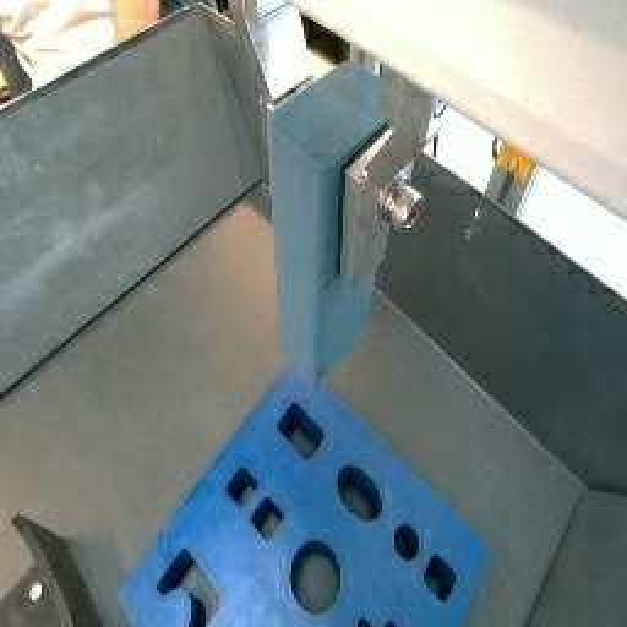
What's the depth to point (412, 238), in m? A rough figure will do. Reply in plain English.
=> From where the picture was taken, point (412, 238) is about 0.45 m away.
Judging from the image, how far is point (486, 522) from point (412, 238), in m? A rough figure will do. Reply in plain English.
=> The direct distance between point (486, 522) and point (412, 238) works out to 0.24 m.
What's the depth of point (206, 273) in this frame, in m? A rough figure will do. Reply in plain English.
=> Looking through the camera, point (206, 273) is about 0.53 m away.
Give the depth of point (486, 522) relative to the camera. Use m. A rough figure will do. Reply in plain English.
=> Point (486, 522) appears at a camera distance of 0.38 m.
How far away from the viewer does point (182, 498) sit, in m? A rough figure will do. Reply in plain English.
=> The depth of point (182, 498) is 0.40 m.
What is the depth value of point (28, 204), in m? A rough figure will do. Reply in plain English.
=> The estimated depth of point (28, 204) from the camera is 0.46 m.
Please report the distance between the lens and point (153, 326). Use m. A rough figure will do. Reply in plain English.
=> The range from the camera to point (153, 326) is 0.49 m.
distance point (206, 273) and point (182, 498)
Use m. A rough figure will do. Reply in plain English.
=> The direct distance between point (206, 273) and point (182, 498) works out to 0.23 m.
